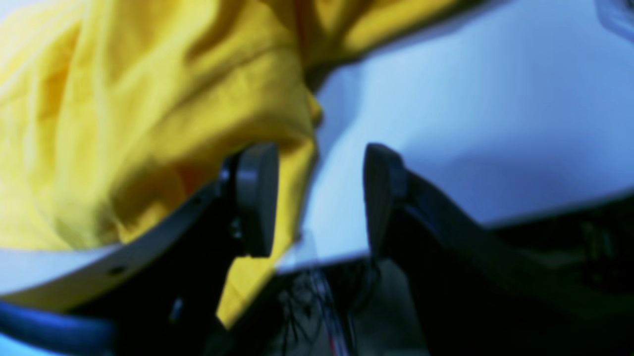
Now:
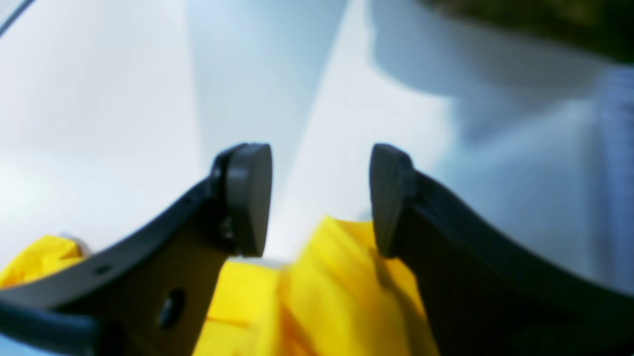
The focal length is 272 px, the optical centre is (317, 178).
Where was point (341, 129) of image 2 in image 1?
out of view
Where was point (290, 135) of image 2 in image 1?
out of view
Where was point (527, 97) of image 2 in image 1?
out of view
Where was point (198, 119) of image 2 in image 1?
out of view
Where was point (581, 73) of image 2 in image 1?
out of view
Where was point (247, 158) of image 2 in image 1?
on the gripper
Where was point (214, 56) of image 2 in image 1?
out of view
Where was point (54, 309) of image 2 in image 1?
on the gripper
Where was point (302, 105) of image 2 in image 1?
out of view
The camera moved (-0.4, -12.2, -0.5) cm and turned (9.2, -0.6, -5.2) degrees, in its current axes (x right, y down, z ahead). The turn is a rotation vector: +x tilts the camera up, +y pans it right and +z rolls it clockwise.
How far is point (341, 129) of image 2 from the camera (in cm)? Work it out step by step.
Same point in image 1: out of view, so can't triangulate
Depth ≈ 22.3 cm
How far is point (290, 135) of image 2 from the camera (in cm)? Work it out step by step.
Same point in image 1: out of view, so can't triangulate
Depth ≈ 23.3 cm
